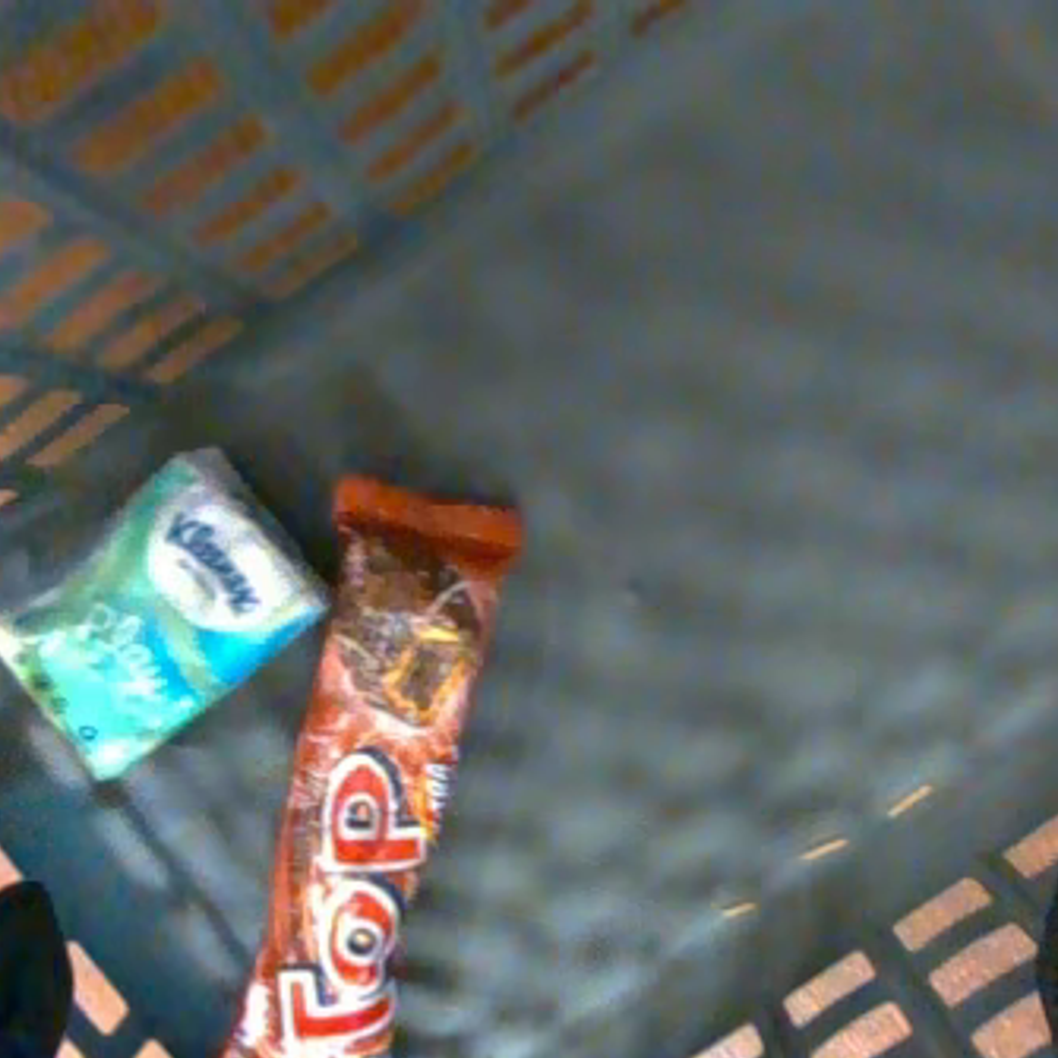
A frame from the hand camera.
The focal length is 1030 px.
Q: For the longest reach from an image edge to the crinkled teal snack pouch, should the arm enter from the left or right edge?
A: right
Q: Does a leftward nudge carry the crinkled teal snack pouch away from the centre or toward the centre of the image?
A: away from the centre
